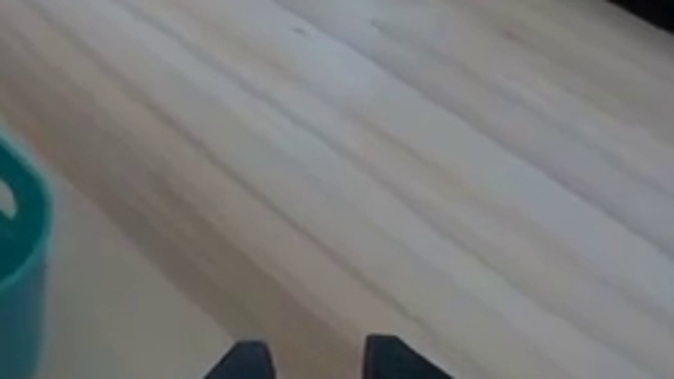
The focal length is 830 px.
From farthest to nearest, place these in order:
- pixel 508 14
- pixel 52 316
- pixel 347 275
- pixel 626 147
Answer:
1. pixel 508 14
2. pixel 626 147
3. pixel 347 275
4. pixel 52 316

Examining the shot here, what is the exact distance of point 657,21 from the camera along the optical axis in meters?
0.424

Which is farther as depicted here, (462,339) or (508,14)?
(508,14)

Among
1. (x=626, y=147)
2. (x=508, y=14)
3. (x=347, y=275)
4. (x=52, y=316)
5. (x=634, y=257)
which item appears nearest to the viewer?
(x=52, y=316)

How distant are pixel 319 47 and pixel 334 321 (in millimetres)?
149

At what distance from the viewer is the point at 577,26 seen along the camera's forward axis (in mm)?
416

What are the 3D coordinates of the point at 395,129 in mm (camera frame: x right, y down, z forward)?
(22, -24, 344)

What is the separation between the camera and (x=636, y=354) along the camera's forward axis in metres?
0.280

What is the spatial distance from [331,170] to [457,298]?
0.230ft

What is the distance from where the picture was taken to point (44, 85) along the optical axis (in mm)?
334

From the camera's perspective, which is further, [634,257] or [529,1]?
[529,1]

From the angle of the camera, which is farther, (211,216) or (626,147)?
(626,147)

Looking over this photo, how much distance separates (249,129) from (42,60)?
96 millimetres

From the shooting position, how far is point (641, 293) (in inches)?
11.79

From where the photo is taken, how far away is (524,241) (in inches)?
12.15

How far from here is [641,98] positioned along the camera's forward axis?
0.381 m

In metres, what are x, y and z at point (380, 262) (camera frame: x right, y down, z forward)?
(0.014, 0.025, 0.292)

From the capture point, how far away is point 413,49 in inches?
15.14

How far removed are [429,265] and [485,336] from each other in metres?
0.032

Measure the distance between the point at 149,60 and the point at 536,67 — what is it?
6.66 inches

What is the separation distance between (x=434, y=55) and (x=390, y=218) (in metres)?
0.105

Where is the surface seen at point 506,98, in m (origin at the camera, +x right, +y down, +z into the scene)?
(0.070, -0.038, 0.368)

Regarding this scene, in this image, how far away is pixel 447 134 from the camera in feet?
1.135
